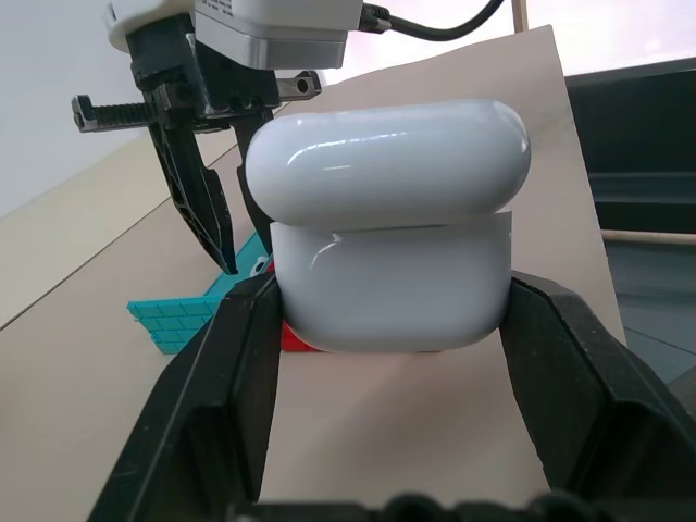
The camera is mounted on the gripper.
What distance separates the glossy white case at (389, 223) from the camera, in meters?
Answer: The glossy white case at (389, 223) sits about 0.077 m away.
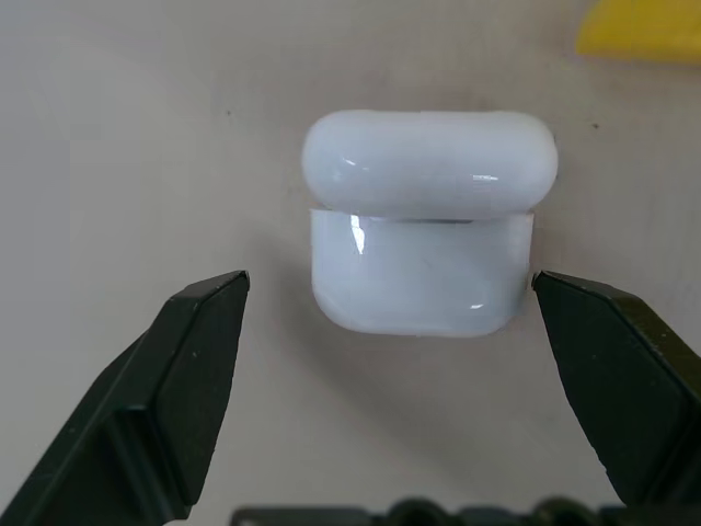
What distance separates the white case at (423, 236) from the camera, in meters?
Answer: The white case at (423, 236) sits about 0.089 m away.
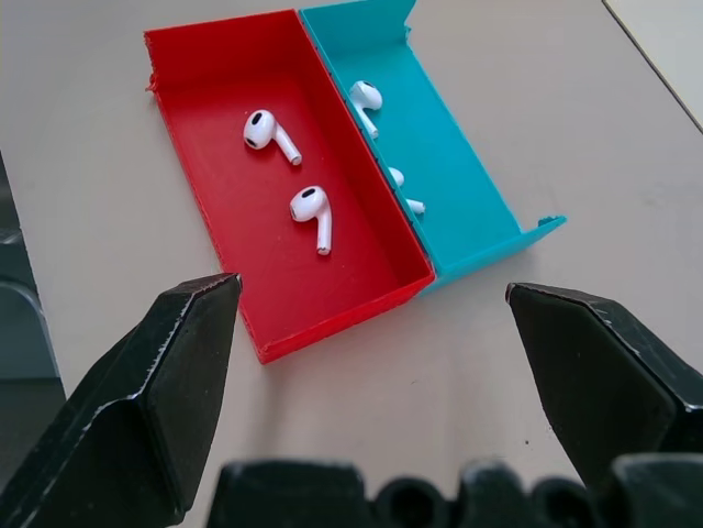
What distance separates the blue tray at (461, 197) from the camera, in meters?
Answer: The blue tray at (461, 197) sits about 0.227 m away.
